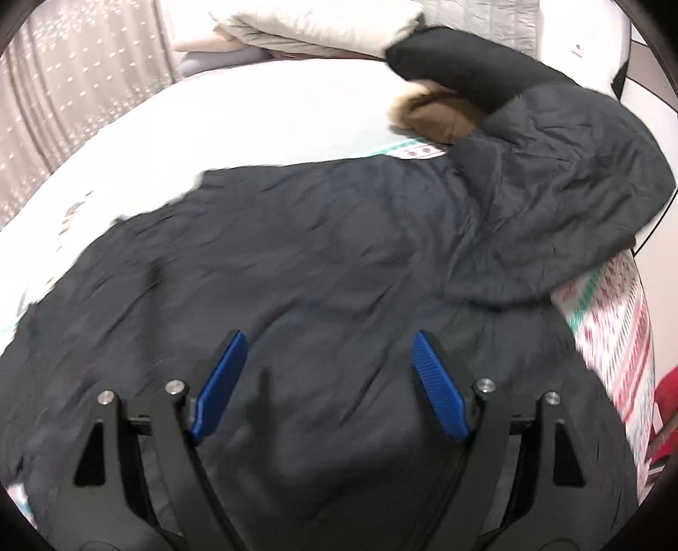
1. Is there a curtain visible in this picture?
Yes, a patterned curtain hangs in the upper left corner.
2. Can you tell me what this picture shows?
A two-fingered gripper with blue pads is held over a dark, wrinkled garment spread out on a bed, with folded bedding in the background and a curtain to the left.
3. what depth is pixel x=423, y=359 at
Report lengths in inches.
4.2 in.
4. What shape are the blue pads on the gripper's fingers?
Roughly rectangular strips
